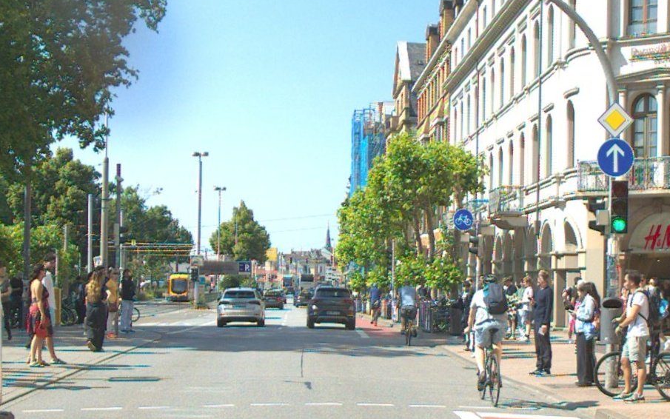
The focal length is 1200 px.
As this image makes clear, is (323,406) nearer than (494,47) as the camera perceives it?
Yes

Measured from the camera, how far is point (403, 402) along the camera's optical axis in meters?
15.4

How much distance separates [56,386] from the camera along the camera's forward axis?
17306mm

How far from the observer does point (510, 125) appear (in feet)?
172

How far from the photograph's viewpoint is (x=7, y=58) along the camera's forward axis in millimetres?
31792

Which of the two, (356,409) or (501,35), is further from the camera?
(501,35)

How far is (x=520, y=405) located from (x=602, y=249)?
2406 cm

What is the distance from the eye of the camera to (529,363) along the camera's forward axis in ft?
80.7

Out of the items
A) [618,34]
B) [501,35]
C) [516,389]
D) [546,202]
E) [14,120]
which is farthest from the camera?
[501,35]

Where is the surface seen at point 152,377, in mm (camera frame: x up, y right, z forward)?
(-2559, -2928, 19061)

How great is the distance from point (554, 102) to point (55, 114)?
62.2 ft

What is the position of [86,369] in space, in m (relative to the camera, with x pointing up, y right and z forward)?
(-2.62, -4.25, 20.34)

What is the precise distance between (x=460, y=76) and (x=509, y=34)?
44.9 feet

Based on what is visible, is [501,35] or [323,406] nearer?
[323,406]

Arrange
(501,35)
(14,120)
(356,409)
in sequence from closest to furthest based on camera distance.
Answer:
(356,409) → (14,120) → (501,35)

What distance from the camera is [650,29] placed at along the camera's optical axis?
3947 centimetres

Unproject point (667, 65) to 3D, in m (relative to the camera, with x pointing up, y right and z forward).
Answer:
(4.36, 10.58, 38.42)

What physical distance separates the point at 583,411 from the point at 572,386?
3229 millimetres

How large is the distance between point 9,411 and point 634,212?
2887 cm

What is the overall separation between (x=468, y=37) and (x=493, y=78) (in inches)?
326

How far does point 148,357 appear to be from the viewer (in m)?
23.5

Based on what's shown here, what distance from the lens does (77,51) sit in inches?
1275

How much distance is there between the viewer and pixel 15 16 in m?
30.8
